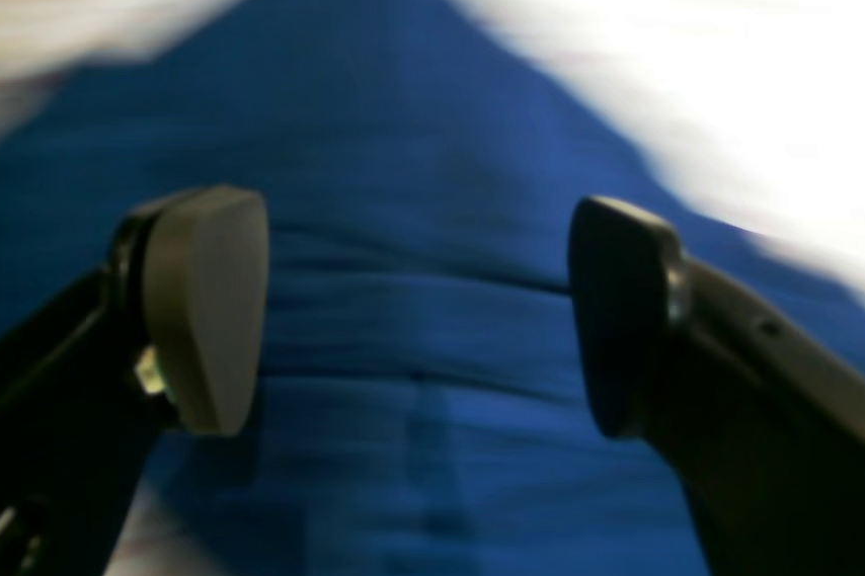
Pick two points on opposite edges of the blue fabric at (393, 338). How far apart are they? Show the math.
Real span ~ 27.2 cm
Edge pixels: (204, 540), (598, 120)
Span in the image = sqrt((598 - 204)**2 + (540 - 120)**2) = 576 px
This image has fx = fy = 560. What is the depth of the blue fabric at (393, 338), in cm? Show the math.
Distance = focal length * real span / span in the image = 560 * 27.2 / 576 = 26.4 cm
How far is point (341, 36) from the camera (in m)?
0.30
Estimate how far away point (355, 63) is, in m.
0.30
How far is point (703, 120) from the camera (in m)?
0.28
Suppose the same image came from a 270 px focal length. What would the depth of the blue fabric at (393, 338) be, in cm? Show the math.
Distance = focal length * real span / span in the image = 270 * 27.2 / 576 = 12.8 cm
